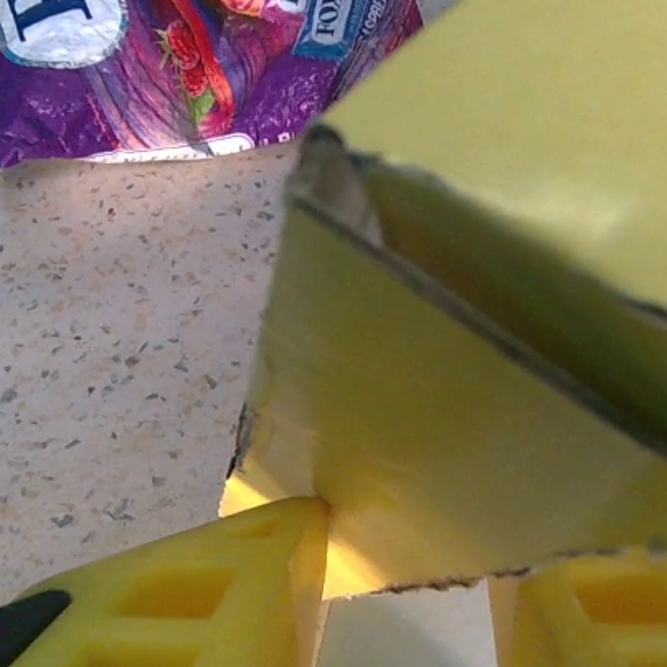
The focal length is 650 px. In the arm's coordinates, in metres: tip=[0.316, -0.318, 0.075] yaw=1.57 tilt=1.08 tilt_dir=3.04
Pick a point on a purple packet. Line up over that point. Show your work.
Purple packet: at (149, 28)
Going straight down, the gripper lands at: (404, 532)
Offset right in the image ~ -0.070 m
Offset up in the image ~ 0.138 m
Image right, in the arm's axes = (cos(yaw), sin(yaw)) = (cos(1.57), sin(1.57)) = (0.001, 1.000)
Image up, in the arm's axes = (-sin(yaw), cos(yaw)) = (-1.000, 0.001)
Move = offset right * image right + offset up * image up = -0.070 * (0.001, 1.000) + 0.138 * (-1.000, 0.001) = (-0.138, -0.070) m
Target = tip + move = (0.316, -0.318) + (-0.138, -0.070) = (0.178, -0.388) m
Distance to move = sqrt((-0.138)**2 + (-0.070)**2) = 0.155 m
Already lined up (within 0.02 m)? 0.155 >= 0.02, so no
